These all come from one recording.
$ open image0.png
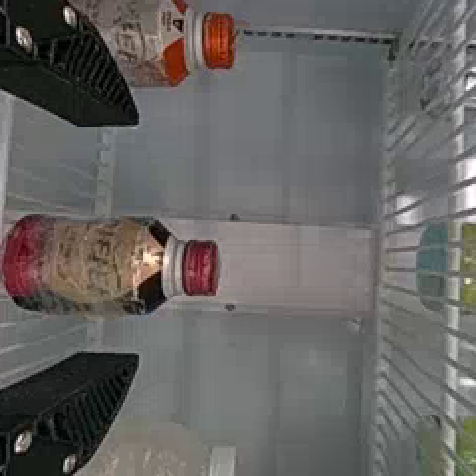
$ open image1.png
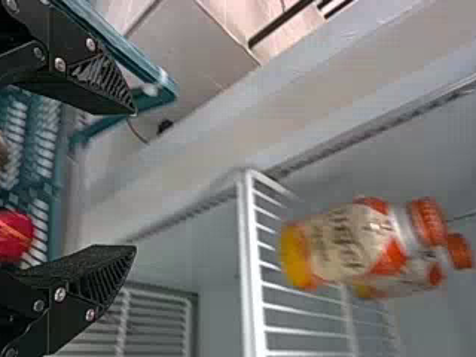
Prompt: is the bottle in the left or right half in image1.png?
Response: right

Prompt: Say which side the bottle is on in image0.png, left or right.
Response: left

